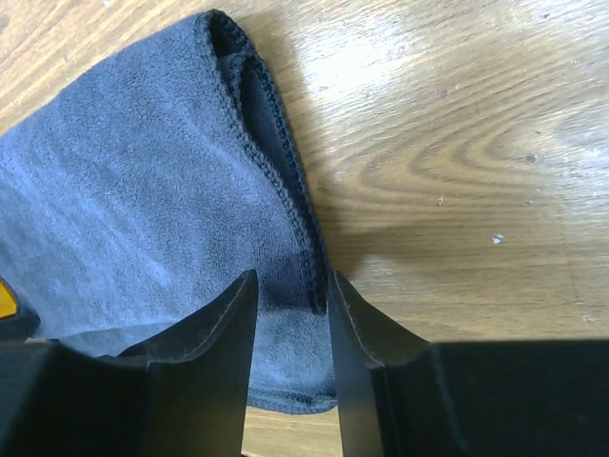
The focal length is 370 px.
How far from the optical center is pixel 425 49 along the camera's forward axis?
0.124 meters

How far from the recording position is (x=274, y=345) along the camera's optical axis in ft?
0.651

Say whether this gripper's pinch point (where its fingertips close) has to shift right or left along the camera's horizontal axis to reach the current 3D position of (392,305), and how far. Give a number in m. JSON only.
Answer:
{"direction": "right", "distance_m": 0.044}

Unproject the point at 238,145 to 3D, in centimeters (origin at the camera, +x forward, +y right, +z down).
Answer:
(14.8, -2.7, -3.4)

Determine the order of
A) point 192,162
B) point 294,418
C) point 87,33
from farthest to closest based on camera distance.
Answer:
point 294,418 > point 87,33 > point 192,162

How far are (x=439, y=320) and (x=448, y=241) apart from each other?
0.037 meters

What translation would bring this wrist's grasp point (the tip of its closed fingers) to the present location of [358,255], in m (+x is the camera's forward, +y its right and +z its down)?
(0.017, 0.029, -0.009)

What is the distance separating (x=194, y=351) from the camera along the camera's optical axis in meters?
0.074

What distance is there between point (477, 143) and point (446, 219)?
3.0 cm

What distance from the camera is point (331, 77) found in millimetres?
141

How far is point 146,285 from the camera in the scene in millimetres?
217

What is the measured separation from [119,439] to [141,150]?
0.493ft

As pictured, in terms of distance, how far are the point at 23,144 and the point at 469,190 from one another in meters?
0.232

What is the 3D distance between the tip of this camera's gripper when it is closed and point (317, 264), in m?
0.017

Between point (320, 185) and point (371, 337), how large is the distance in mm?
90

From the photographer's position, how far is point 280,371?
20.5 centimetres

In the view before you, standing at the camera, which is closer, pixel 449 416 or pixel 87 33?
pixel 449 416

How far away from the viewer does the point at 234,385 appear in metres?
0.104

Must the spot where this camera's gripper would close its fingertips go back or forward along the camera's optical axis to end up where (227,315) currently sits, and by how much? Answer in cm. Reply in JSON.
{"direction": "back", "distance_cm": 5.0}

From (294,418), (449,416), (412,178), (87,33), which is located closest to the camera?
(449,416)

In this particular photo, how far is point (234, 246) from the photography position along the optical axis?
0.175m

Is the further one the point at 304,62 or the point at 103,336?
the point at 103,336

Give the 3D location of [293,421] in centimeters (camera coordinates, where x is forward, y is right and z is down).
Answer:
(23.1, -0.8, 11.8)

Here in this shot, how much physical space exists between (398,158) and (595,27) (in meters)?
0.067

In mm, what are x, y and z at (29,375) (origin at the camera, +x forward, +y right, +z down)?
(34, -25, 13)

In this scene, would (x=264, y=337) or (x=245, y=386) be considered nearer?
(x=245, y=386)

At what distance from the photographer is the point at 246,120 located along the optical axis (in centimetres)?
15.3
